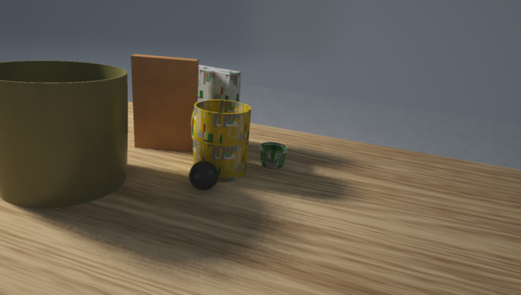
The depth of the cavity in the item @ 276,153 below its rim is 1.1 inches.
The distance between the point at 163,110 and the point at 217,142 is 6.3 inches.
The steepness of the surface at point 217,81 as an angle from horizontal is 90 degrees.
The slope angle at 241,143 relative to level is 90 degrees.
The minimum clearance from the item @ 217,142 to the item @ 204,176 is 0.2 inches.
